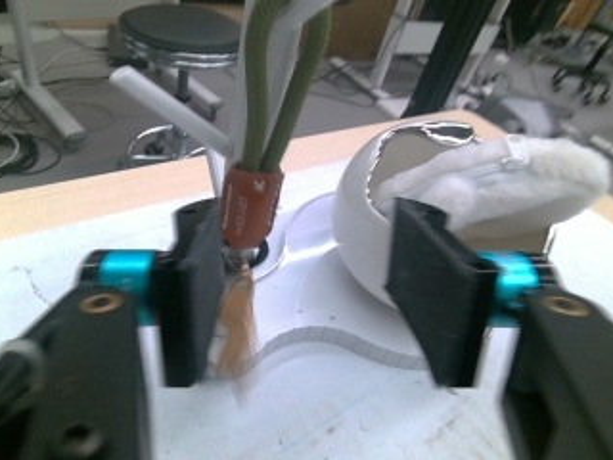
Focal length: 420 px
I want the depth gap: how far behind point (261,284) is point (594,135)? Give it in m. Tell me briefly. Close to 2.38m.
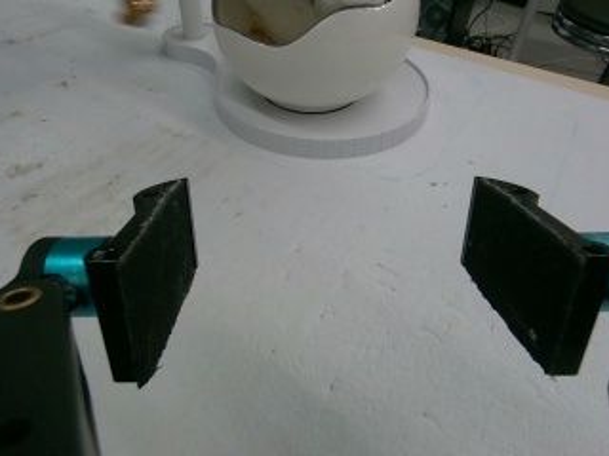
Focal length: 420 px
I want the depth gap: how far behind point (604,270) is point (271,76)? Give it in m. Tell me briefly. Close to 0.18m.
